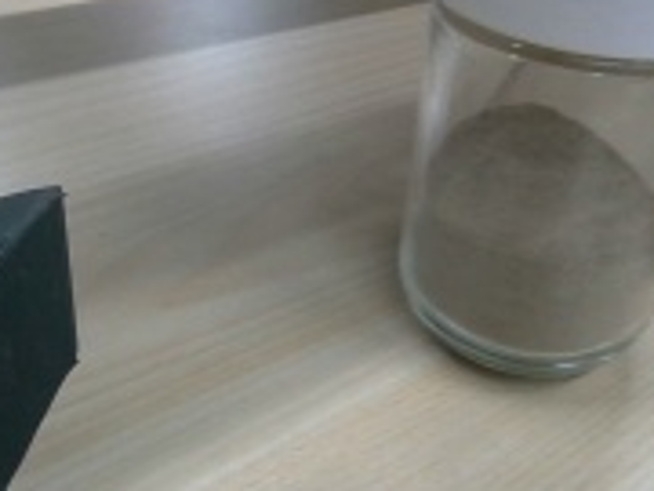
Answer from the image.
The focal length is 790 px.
### How far away from the viewer does the surface at (45, 129) sit? I need it in mm. Roughly is fine. Write numbers in words.
three hundred seventeen millimetres

### What's the camera depth reading for the surface at (354, 340)? I need it in mm. Roughly is fine. Write numbers in words.
two hundred twenty-seven millimetres

### At what distance from the camera does the surface at (361, 307) appear? I need it in mm. Roughly is fine. Write numbers in words.
two hundred forty millimetres

### Find the distance between the surface at (535, 256) and the surface at (361, 307). I need it in mm. Roughly is fine. Write numbers in words.
seventy millimetres

### In three-dimensional space, how far apart are the surface at (216, 329) and the surface at (386, 41)? I need it in mm. Roughly is fine. Write numbers in words.
two hundred forty-four millimetres

